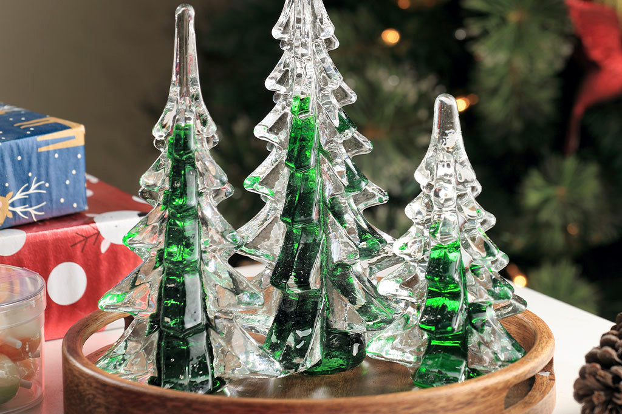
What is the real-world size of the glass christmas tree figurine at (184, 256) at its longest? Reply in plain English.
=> The estimate for the length of the glass christmas tree figurine at (184, 256) is 18 cm.
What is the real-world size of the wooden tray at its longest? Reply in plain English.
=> The estimate for the length of the wooden tray is 22 cm.
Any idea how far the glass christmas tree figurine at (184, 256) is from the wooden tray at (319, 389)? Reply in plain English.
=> The glass christmas tree figurine at (184, 256) and the wooden tray at (319, 389) sit about 9 cm from each other.
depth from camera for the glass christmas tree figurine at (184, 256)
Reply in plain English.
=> The distance from the camera to the glass christmas tree figurine at (184, 256) is 50 cm.
